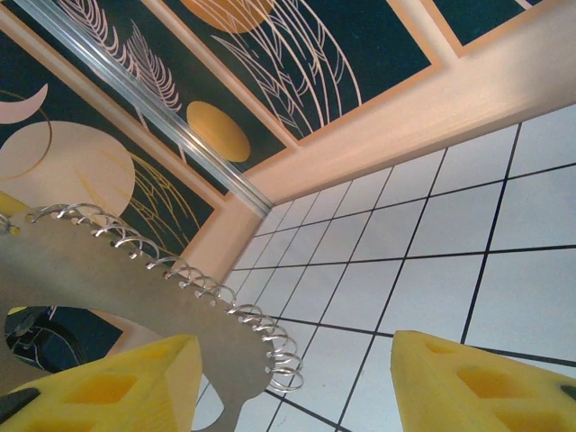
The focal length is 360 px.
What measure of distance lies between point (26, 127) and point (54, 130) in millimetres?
48

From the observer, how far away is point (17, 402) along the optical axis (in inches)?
2.40

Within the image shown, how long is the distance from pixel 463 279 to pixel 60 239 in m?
0.338

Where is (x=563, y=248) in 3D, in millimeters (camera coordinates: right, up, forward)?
(231, -24, 294)

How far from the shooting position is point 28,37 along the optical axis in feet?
2.432

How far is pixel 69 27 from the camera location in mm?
762

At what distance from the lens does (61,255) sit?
0.531 ft

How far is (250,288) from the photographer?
27.53 inches

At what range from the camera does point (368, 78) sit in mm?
527

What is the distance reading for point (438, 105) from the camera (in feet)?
1.657

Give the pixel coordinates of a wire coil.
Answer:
[278, 355]

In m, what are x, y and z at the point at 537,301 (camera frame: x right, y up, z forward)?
(0.200, -0.065, 0.281)

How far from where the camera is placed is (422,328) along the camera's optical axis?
346 millimetres

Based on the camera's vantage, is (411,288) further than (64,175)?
No

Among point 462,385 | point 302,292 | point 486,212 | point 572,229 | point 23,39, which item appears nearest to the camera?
point 462,385

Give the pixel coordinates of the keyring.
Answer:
(117, 274)

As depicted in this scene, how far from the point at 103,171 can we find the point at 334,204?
20.32 inches

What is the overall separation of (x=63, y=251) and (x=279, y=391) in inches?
13.79

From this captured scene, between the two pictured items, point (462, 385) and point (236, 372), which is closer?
point (462, 385)
